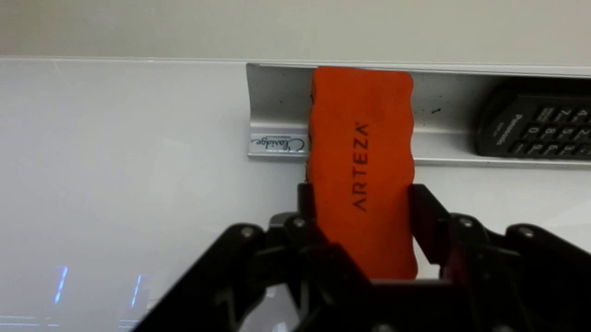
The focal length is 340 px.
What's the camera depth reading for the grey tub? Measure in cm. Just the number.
grey tub not found
How far back from the lens is the point at 493,135? Measure in cm. Just the number.
22
At which pixel can you see the orange eraser, and how far away, in cm?
362,139, 17 cm
Tell me the distance between the camera and the whiteboard @ 116,184. Measure in cm. Just the number.
22
Find a metal tray and give the pixel.
277,97
